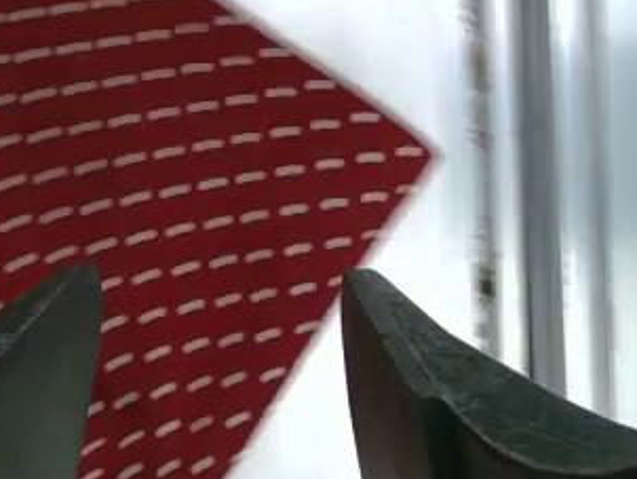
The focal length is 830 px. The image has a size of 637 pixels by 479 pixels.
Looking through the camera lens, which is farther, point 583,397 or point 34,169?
point 583,397

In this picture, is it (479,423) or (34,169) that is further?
(34,169)

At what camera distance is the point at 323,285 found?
274 millimetres

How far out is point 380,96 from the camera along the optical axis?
0.277 m

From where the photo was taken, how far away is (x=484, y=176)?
291 mm

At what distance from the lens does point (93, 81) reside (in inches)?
9.67

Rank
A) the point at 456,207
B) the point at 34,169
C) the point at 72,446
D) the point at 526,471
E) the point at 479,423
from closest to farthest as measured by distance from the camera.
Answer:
the point at 526,471 → the point at 479,423 → the point at 72,446 → the point at 34,169 → the point at 456,207

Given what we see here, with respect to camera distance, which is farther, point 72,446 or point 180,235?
point 180,235

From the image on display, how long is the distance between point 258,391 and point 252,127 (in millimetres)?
85

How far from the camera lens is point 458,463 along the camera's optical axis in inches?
2.74

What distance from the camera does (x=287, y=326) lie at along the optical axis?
27.1 centimetres

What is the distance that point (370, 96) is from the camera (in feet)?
0.906

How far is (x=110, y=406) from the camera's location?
0.256 meters

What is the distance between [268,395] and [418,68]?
0.394 ft

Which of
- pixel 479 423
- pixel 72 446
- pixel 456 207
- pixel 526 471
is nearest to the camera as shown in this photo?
pixel 526 471

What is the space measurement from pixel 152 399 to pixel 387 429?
17.3 centimetres

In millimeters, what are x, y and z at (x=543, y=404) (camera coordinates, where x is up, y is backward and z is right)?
(-17, -87, 23)

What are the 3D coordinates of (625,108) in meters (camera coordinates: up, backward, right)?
(0.048, -0.306, 0.111)

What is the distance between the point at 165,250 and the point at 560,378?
150mm

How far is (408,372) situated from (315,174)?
0.584 feet

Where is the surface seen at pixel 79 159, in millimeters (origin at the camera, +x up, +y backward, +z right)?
(24, -246, -73)

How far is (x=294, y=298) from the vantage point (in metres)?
0.271
